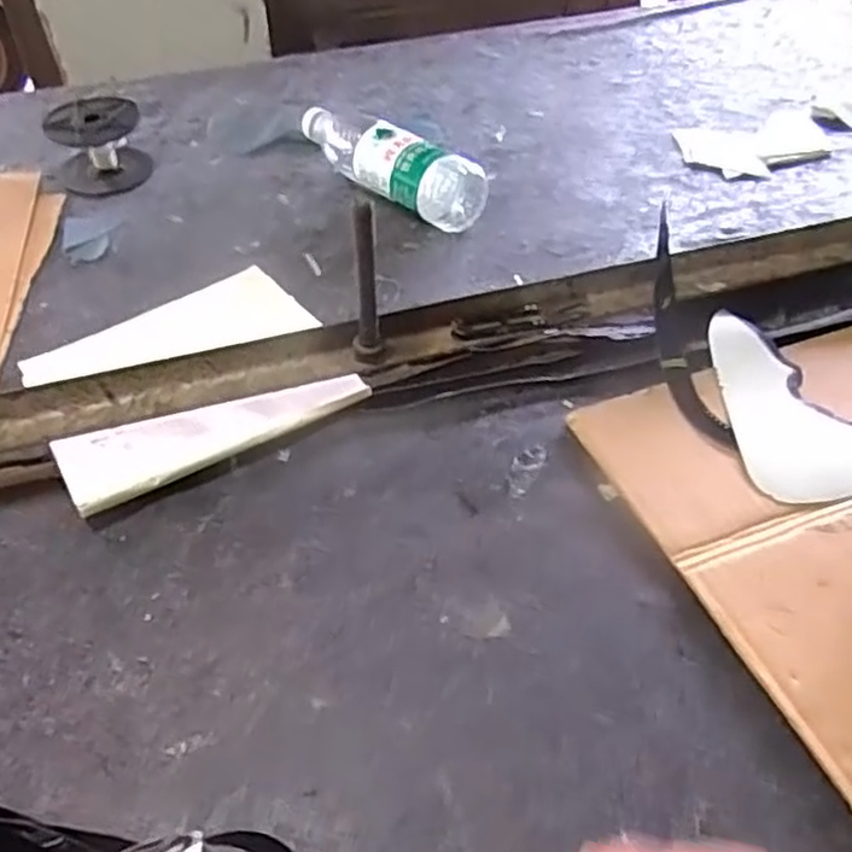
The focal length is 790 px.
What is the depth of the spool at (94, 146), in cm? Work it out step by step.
Opposite edges: (83, 97), (110, 196)
Actual size ≈ 10.2 cm
Size in pixels = √((110 − 83)² + (196 − 97)²) = 103 px
Depth = focal length × actual size ÷ size in pixels = 790 × 10.2 ÷ 103 = 78.2 cm
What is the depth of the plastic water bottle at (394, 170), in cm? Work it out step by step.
Opposite edges: (301, 117), (483, 209)
Actual size ≈ 20.2 cm
Size in pixels = √((483 − 301)² + (209 − 117)²) = 204 px
Depth = focal length × actual size ÷ size in pixels = 790 × 20.2 ÷ 204 = 78.2 cm
